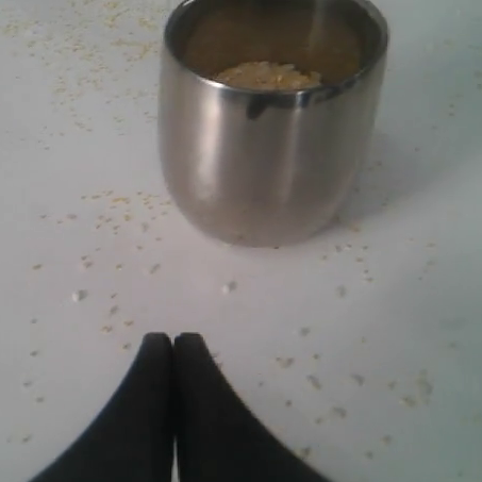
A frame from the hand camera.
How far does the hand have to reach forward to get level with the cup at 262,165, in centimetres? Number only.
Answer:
5.3
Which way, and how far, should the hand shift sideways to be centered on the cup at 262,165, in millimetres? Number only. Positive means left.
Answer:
-28
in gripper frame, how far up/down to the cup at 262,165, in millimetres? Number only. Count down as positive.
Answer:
-35
